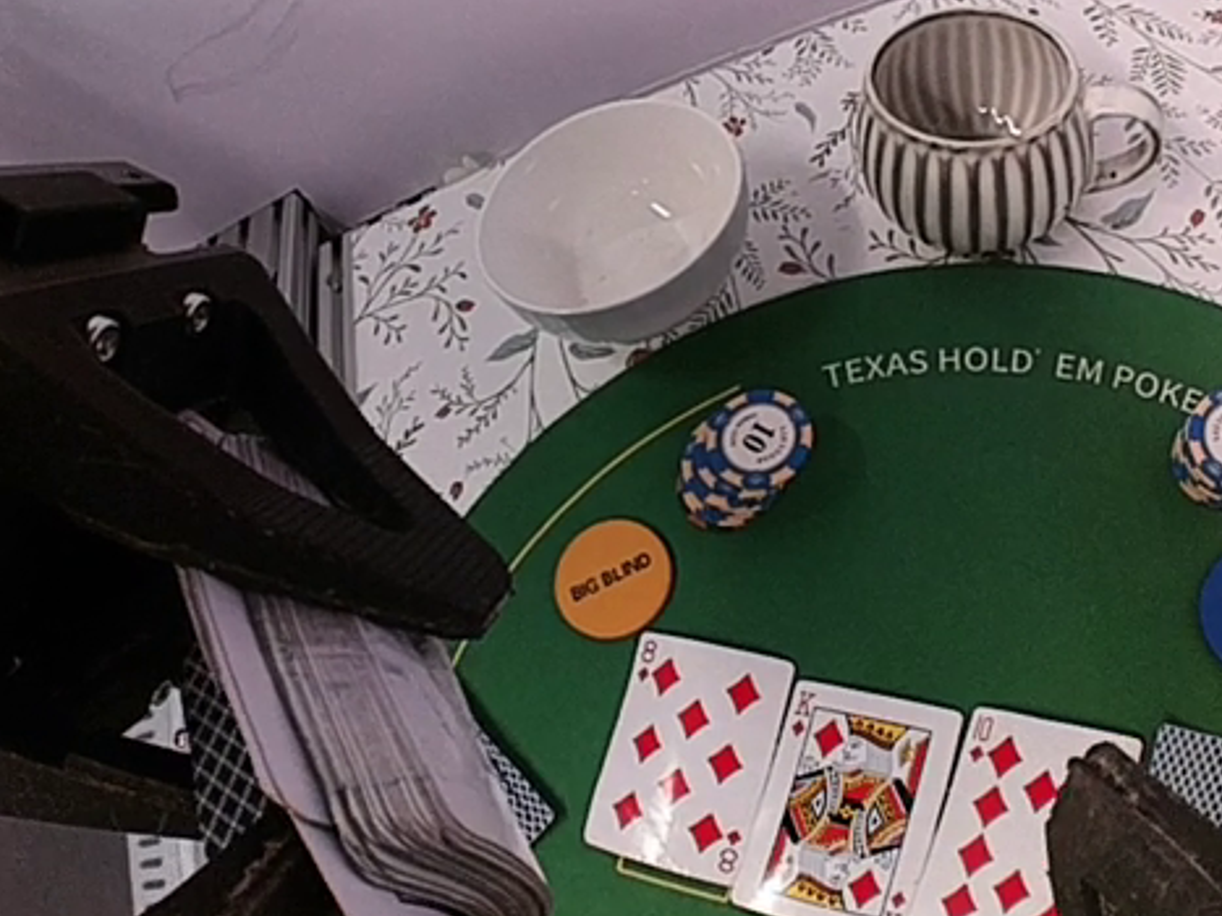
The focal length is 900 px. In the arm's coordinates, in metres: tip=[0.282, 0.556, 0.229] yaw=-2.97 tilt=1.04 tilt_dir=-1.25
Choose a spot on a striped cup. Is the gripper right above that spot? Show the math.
Striped cup: at (977, 116)
Going straight down, the gripper lands at: (879, 845)
Offset right in the image ≈ 0.080 m
Offset up in the image ≈ 0.292 m
Image right, in the arm's axes = (cos(yaw), sin(yaw)) = (cos(-2.97), sin(-2.97)) = (-0.985, -0.171)
Image up, in the arm's axes = (-sin(yaw), cos(yaw)) = (0.171, -0.985)
Move = offset right × image right + offset up × image up = 0.080 × (-0.985, -0.171) + 0.292 × (0.171, -0.985) = (-0.029, -0.301) m
Target = tip + move = (0.282, 0.556) + (-0.029, -0.301) = (0.253, 0.255) m
Distance to move = √((-0.029)² + (-0.301)²) = 0.302 m
Lined up (within 0.02 m)? 0.302 ≥ 0.02, so no
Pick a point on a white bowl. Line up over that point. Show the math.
White bowl: at (616, 221)
Going straight down, the gripper lands at: (879, 845)
Offset right in the image ≈ -0.091 m
Offset up in the image ≈ 0.269 m
Image right, in the arm's axes = (cos(yaw), sin(yaw)) = (cos(-2.97), sin(-2.97)) = (-0.985, -0.171)
Image up, in the arm's axes = (-sin(yaw), cos(yaw)) = (0.171, -0.985)
Move = offset right × image right + offset up × image up = -0.091 × (-0.985, -0.171) + 0.269 × (0.171, -0.985) = (0.136, -0.249) m
Target = tip + move = (0.282, 0.556) + (0.136, -0.249) = (0.418, 0.307) m
Distance to move = √(0.136² + (-0.249)²) = 0.284 m
Lined up before the move (within 0.02 m)? 0.284 ≥ 0.02, so no
